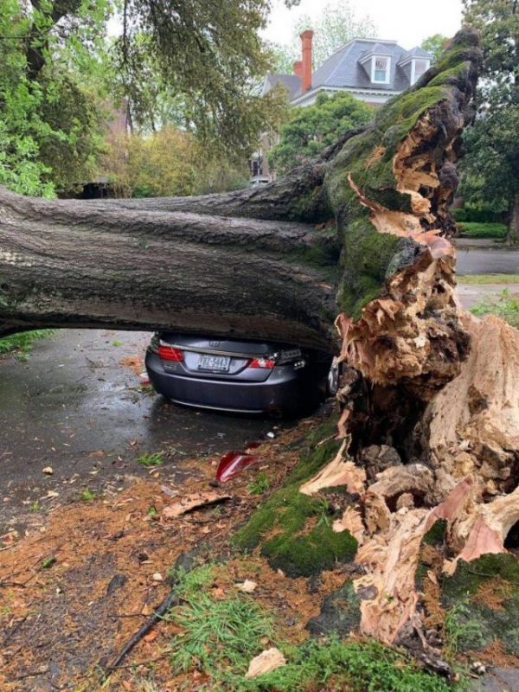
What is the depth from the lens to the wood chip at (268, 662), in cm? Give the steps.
Opposite edges: (245, 675), (285, 658)
Physical span across the view ≈ 15.2 cm
Span in the image = √((285 - 245)² + (675 - 658)²) = 43 px
Focal length ≈ 560 px
Distance from the camera = focal length × physical span / span in the image = 560 × 15.2 / 43 = 198.0 cm
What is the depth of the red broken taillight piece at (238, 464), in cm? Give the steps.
Opposite edges: (216, 480), (255, 455)
Physical span across the view ≈ 32.6 cm
Span in the image = √((255 - 216)² + (480 - 455)²) = 46 px
Distance from the camera = focal length × physical span / span in the image = 560 × 32.6 / 46 = 396.9 cm
